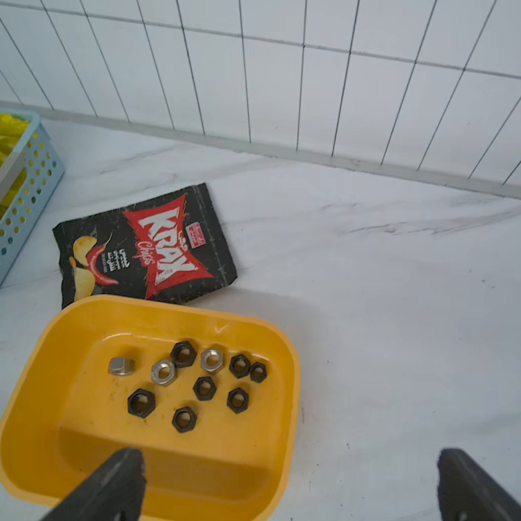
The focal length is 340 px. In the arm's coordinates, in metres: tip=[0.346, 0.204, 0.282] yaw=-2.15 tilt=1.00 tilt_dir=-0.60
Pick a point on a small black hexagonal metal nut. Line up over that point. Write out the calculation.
Small black hexagonal metal nut: at (142, 397)
Going straight down, the gripper lands at: (285, 481)
Offset right in the image ≈ -0.149 m
Offset up in the image ≈ 0.070 m
Image right, in the arm's axes = (cos(yaw), sin(yaw)) = (cos(-2.15), sin(-2.15)) = (-0.547, -0.837)
Image up, in the arm's axes = (-sin(yaw), cos(yaw)) = (0.837, -0.547)
Move = offset right * image right + offset up * image up = -0.149 * (-0.547, -0.837) + 0.070 * (0.837, -0.547) = (0.140, 0.086) m
New position = tip + move = (0.346, 0.204) + (0.140, 0.086) = (0.486, 0.290) m
Distance to move = sqrt(0.140^2 + 0.086^2) = 0.164 m
Already lined up (within 0.02 m)? 0.164 >= 0.02, so no
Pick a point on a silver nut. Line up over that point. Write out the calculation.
Silver nut: at (163, 370)
Going straight down, the gripper lands at: (285, 481)
Offset right in the image ≈ -0.133 m
Offset up in the image ≈ 0.097 m
Image right, in the arm's axes = (cos(yaw), sin(yaw)) = (cos(-2.15), sin(-2.15)) = (-0.547, -0.837)
Image up, in the arm's axes = (-sin(yaw), cos(yaw)) = (0.837, -0.547)
Move = offset right * image right + offset up * image up = -0.133 * (-0.547, -0.837) + 0.097 * (0.837, -0.547) = (0.154, 0.058) m
New position = tip + move = (0.346, 0.204) + (0.154, 0.058) = (0.500, 0.262) m
Distance to move = sqrt(0.154^2 + 0.058^2) = 0.165 m
Already lined up (within 0.02 m)? 0.165 >= 0.02, so no
